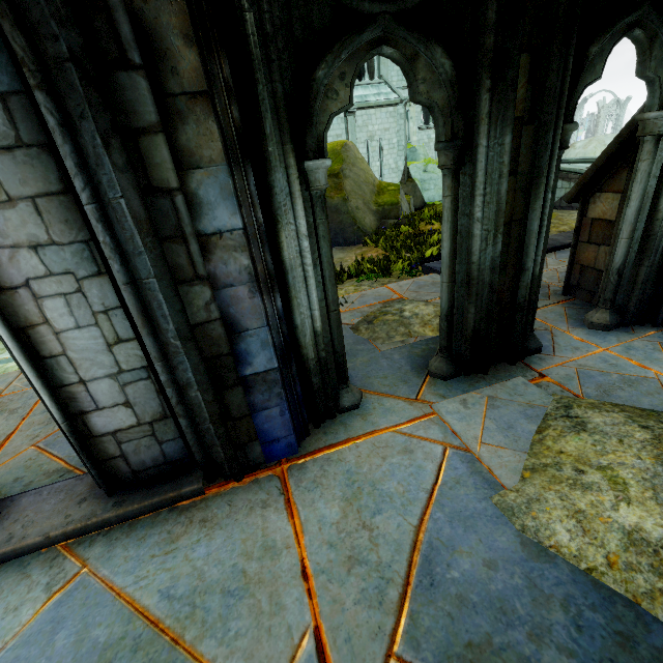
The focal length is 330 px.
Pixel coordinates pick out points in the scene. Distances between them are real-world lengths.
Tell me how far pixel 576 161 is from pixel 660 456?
24.6m

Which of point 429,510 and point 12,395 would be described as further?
point 12,395

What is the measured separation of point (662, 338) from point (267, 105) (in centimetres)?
464

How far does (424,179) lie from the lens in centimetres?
2588

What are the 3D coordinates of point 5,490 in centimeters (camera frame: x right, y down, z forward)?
(-287, 140, 292)

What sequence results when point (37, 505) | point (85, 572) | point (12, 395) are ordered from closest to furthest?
1. point (85, 572)
2. point (37, 505)
3. point (12, 395)

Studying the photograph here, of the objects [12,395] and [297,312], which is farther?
[12,395]

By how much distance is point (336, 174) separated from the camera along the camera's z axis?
12.1 metres

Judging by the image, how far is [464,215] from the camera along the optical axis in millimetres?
2871

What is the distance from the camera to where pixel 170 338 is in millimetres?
2104

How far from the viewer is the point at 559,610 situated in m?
1.70

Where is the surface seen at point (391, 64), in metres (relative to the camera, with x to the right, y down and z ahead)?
(4.61, -20.65, 25.66)

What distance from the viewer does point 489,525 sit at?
2.12m

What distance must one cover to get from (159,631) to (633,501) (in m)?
2.85

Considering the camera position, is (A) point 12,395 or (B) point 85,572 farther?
(A) point 12,395

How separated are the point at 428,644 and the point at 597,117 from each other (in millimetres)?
94818

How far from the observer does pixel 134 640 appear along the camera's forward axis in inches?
71.8

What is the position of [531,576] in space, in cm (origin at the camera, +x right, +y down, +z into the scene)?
(112, 137, 185)

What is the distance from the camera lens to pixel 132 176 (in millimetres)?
1676

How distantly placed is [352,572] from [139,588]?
133cm

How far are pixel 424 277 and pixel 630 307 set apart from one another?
3.11 m

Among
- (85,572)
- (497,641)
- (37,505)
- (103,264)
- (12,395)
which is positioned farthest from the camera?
(12,395)

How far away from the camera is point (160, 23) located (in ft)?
5.06
